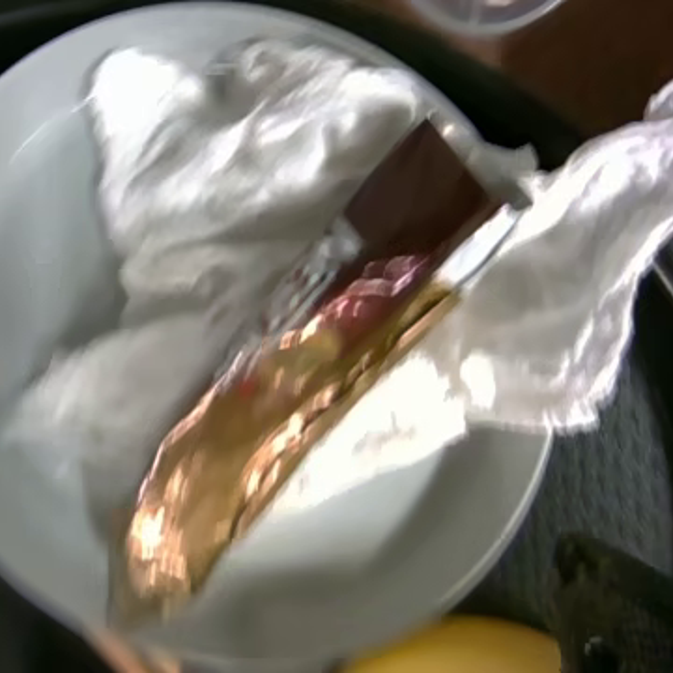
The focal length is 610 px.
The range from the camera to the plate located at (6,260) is 187 mm.
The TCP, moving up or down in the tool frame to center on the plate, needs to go 14 mm up.
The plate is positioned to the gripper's left.
